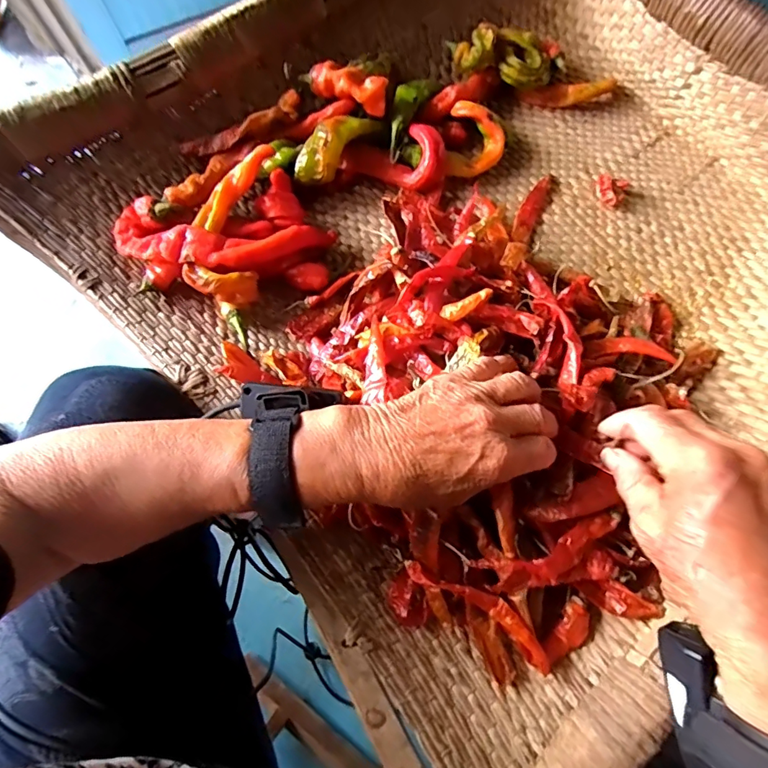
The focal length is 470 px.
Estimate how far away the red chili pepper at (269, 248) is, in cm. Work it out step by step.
Endpoints: (210, 269), (328, 231)
Physical size ≈ 10.5 cm
Size in the image = √((328 − 210)² + (269 − 231)²) = 124 px
Depth = focal length × physical size / size in the image = 470 × 10.5 / 124 = 39.8 cm
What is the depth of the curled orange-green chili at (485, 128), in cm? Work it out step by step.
Endpoints: (469, 100), (469, 178)
Physical size ≈ 7.6 cm
Size in the image = 178 − 100 = 78 px
Depth = focal length × physical size / size in the image = 470 × 7.6 / 78 = 45.8 cm
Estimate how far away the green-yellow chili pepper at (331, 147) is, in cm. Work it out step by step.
Endpoints: (365, 118), (301, 183)
Physical size ≈ 8.4 cm
Size in the image = √((365 − 301)² + (183 − 118)²) = 91 px
Depth = focal length × physical size / size in the image = 470 × 8.4 / 91 = 43.4 cm
